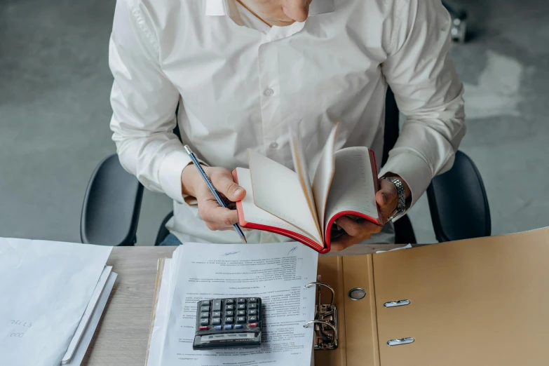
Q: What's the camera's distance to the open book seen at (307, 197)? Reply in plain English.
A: I'd estimate 115 cm.
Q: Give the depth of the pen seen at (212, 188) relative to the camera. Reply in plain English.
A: 127 cm.
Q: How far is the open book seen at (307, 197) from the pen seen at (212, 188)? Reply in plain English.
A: They're about 19 cm apart.
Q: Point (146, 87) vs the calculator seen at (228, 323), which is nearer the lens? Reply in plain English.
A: Closer: the calculator seen at (228, 323)
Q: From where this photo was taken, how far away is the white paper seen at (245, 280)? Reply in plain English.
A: The depth is 122 cm.
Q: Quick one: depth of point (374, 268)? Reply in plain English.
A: That's 125 cm.
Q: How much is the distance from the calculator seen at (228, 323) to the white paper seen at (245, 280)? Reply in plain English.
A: Looks like 9 cm.
